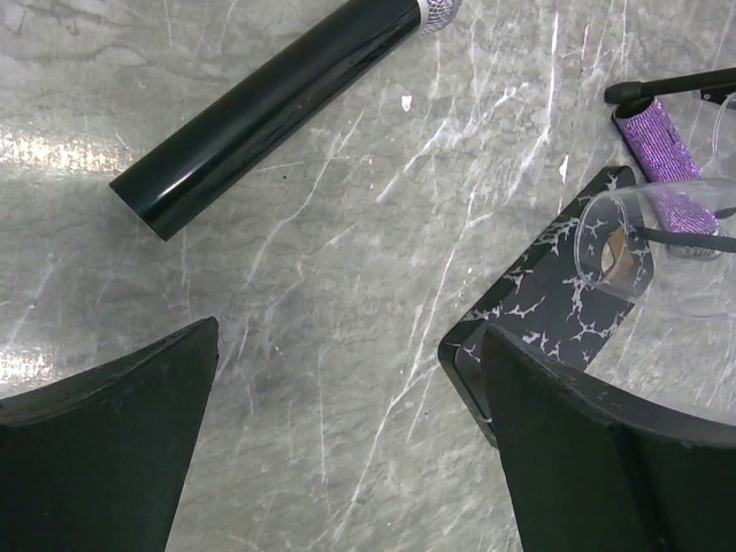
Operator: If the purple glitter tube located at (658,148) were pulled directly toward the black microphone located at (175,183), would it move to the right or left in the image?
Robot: Left.
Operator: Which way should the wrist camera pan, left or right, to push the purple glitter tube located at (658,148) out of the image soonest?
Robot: Left.
